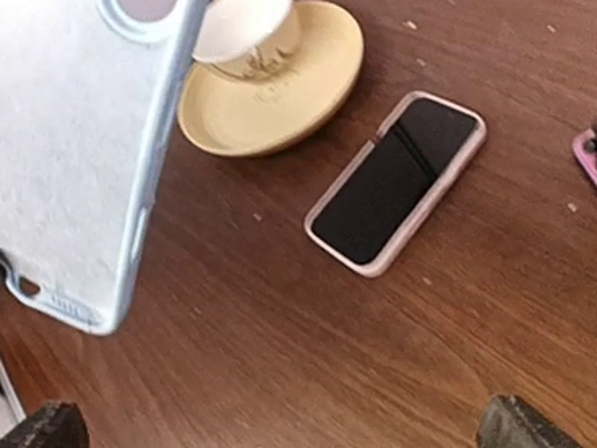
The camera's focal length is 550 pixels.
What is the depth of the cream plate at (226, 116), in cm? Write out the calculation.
Real size: about 19.1 cm
Edge pixels: (189, 138), (360, 33)
Size in the image = sqrt((360 - 189)^2 + (138 - 33)^2) = 201 px
Depth = focal length * real size / size in the image = 550 * 19.1 / 201 = 52.3 cm
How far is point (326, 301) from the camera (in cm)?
38.4
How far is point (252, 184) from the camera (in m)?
0.49
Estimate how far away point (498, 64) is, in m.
0.44
